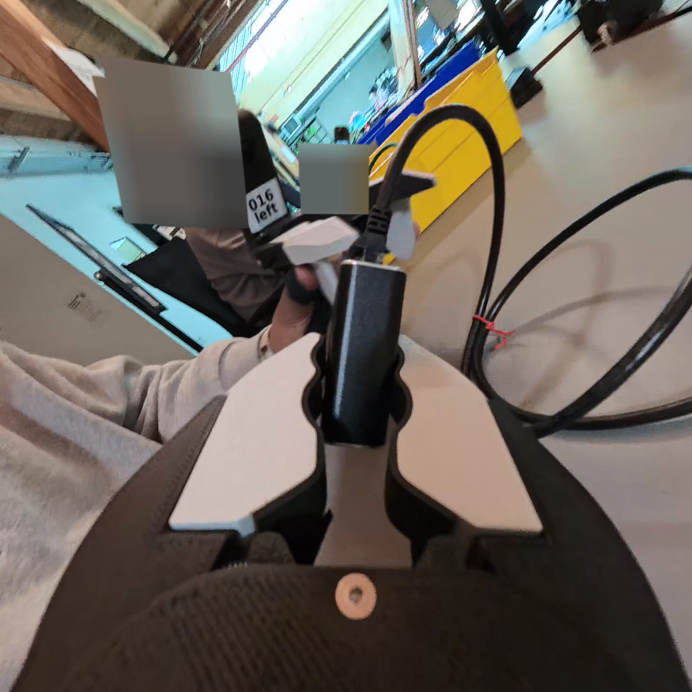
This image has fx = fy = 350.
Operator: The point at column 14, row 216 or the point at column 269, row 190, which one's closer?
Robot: point at column 269, row 190
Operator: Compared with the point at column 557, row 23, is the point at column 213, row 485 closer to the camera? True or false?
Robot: true
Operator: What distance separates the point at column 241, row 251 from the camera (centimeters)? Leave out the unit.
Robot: 111.0
